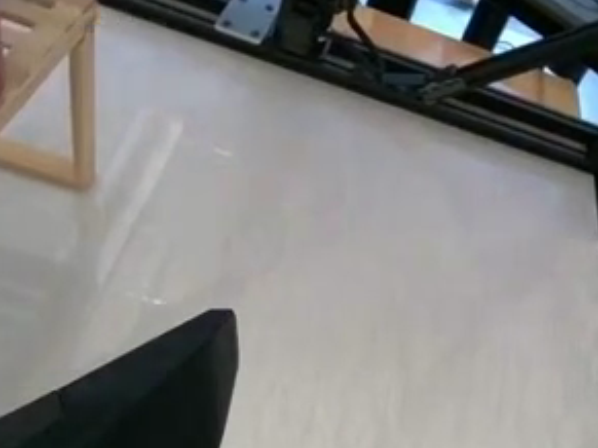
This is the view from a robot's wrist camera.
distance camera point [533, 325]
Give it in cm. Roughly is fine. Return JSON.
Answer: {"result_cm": 56}
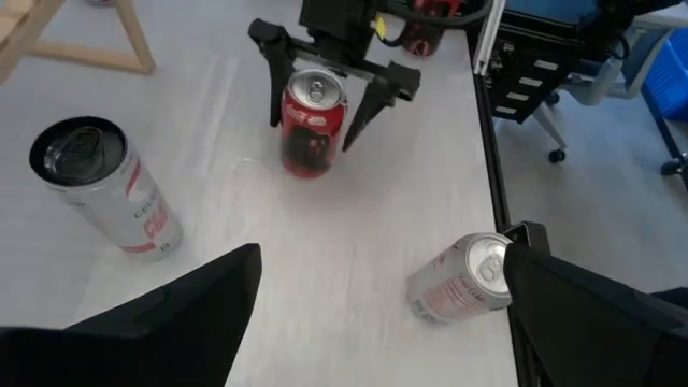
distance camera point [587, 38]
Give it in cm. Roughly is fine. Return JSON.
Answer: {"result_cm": 65}
